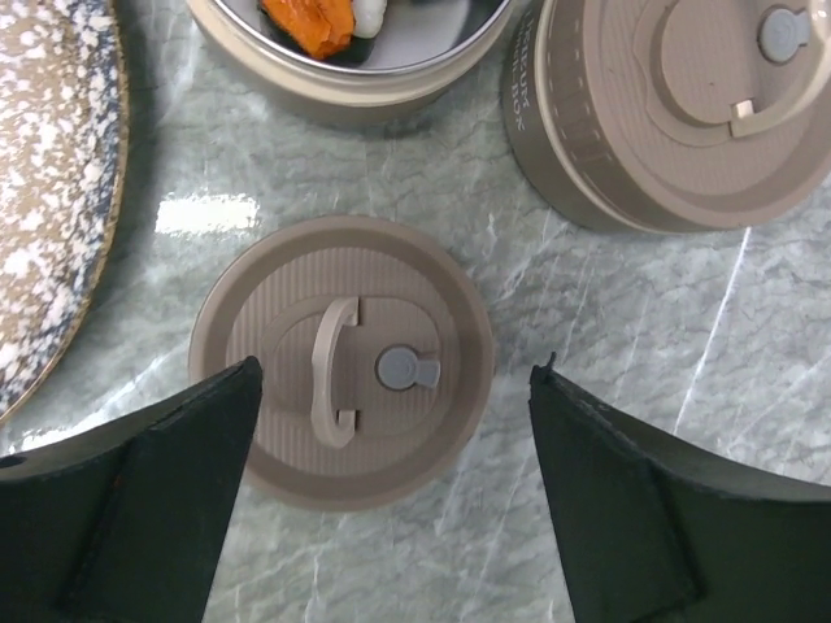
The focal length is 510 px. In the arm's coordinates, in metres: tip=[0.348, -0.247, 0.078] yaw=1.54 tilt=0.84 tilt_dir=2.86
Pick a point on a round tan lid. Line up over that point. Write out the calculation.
Round tan lid: pixel (361, 321)
Going straight down, the gripper lands at: (367, 351)
Gap right in the image ~ -0.001 m
Gap up in the image ~ 0.011 m
Image right, in the arm's axes = (cos(yaw), sin(yaw)) = (cos(1.54), sin(1.54)) = (0.031, 1.000)
Image up, in the arm's axes = (-sin(yaw), cos(yaw)) = (-1.000, 0.031)
Move = gap right * image right + gap up * image up = -0.001 * (0.031, 1.000) + 0.011 * (-1.000, 0.031) = (-0.011, -0.001) m
Target = tip + move = (0.348, -0.247) + (-0.011, -0.001) = (0.337, -0.248) m
Length of the move = sqrt((-0.011)**2 + (-0.001)**2) = 0.011 m
Lined up before the move (within 0.02 m)? 0.011 < 0.02, so yes
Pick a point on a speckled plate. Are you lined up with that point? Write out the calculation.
Speckled plate: pixel (61, 70)
Going straight down, the gripper lands at: (367, 351)
Gap right in the image ~ -0.101 m
Gap up in the image ~ 0.095 m
Image right, in the arm's axes = (cos(yaw), sin(yaw)) = (cos(1.54), sin(1.54)) = (0.031, 1.000)
Image up, in the arm's axes = (-sin(yaw), cos(yaw)) = (-1.000, 0.031)
Move = gap right * image right + gap up * image up = -0.101 * (0.031, 1.000) + 0.095 * (-1.000, 0.031) = (-0.098, -0.098) m
Target = tip + move = (0.348, -0.247) + (-0.098, -0.098) = (0.250, -0.345) m
Length of the move = sqrt((-0.098)**2 + (-0.098)**2) = 0.139 m
Lined up (within 0.02 m)? 0.139 >= 0.02, so no
